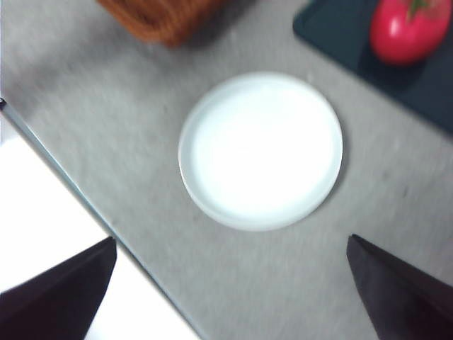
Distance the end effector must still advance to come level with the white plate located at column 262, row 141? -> about 26.0 centimeters
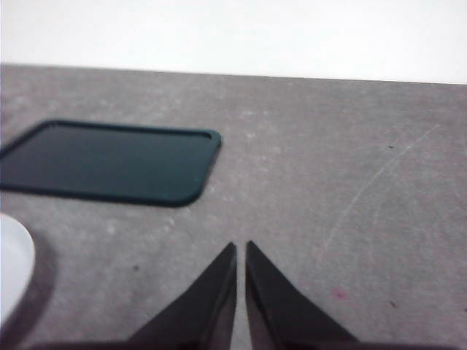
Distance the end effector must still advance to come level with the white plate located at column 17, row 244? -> about 13.2 centimeters
